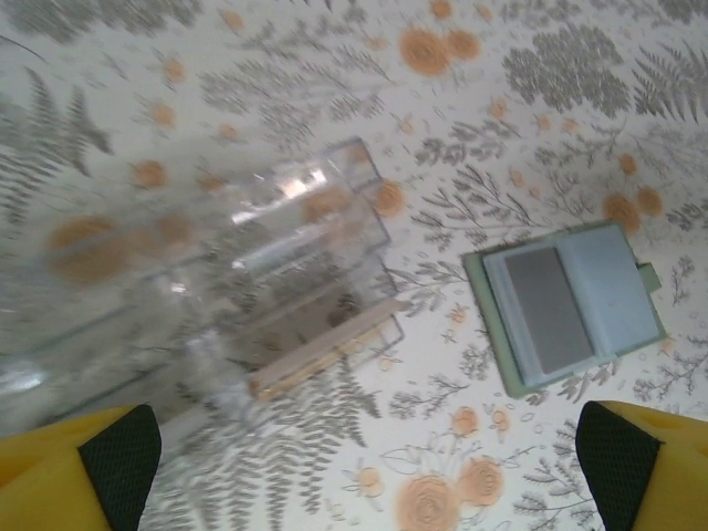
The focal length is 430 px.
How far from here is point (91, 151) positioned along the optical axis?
258 mm

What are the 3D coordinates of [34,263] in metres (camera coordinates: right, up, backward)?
(-0.176, 0.001, -0.233)

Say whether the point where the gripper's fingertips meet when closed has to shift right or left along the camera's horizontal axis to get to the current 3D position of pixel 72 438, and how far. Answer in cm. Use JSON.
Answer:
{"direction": "left", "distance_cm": 5.2}

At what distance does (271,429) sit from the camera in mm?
246

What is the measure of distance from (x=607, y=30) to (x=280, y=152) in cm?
38.0

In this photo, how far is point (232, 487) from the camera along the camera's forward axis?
232 millimetres

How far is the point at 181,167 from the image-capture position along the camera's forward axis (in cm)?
27.1

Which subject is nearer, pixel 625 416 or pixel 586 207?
pixel 625 416

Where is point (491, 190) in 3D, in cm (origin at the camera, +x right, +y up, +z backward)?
(10.5, 5.9, -33.8)

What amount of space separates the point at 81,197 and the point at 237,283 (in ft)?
0.34

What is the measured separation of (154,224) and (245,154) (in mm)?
74

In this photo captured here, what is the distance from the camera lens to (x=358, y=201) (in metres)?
0.30

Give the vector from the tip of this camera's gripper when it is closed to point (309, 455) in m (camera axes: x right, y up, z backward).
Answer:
(-0.030, -0.075, -0.154)

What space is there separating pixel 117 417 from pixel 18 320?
0.634ft

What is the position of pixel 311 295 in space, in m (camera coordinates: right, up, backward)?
(-0.029, -0.019, -0.274)

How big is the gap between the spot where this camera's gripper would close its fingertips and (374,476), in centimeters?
18.5

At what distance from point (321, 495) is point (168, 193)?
0.20m

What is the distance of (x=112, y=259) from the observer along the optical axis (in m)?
0.24

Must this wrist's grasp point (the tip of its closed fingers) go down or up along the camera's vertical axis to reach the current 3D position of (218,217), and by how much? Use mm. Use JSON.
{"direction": "up", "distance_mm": 65}

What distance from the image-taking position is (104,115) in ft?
0.87

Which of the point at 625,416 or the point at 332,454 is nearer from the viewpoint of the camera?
the point at 625,416

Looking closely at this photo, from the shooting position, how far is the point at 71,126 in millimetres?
258

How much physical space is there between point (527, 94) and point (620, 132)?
10.3 cm

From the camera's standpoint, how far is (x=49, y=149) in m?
0.25

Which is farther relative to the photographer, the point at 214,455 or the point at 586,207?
the point at 586,207

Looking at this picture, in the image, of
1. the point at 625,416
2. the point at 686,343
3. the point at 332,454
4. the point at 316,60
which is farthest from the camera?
the point at 686,343

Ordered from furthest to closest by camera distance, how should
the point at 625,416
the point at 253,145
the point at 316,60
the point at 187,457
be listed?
the point at 316,60
the point at 253,145
the point at 187,457
the point at 625,416
